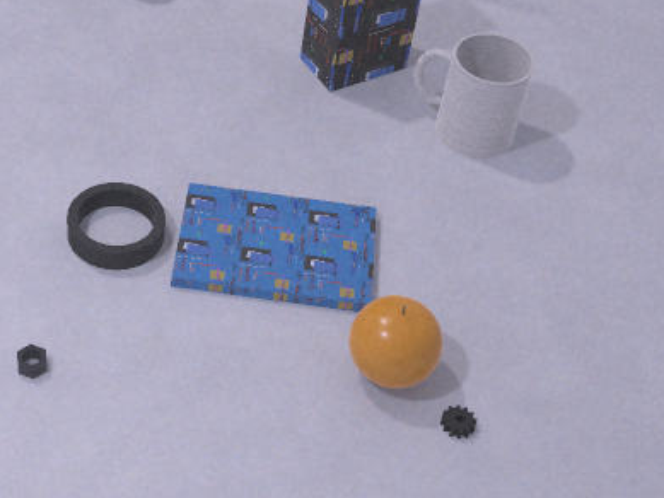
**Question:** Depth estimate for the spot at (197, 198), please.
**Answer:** 4.5 feet

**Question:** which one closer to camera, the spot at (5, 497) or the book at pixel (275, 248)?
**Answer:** the spot at (5, 497)

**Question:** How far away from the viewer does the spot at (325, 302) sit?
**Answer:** 4.3 feet

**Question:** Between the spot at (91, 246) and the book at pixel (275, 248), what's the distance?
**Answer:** 0.6 feet

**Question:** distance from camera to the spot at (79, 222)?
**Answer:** 4.4 feet

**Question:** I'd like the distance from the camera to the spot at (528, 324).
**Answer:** 4.4 feet

